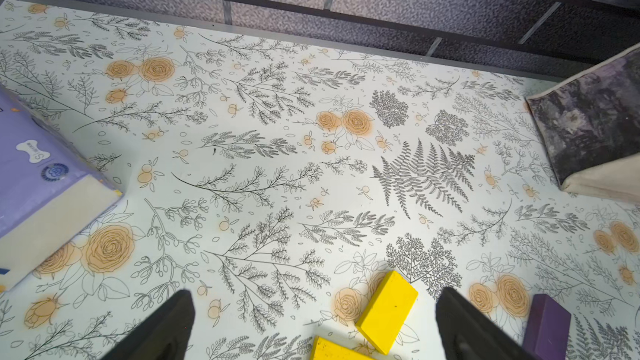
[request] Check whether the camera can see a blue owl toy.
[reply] Nope.
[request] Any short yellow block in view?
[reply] Yep.
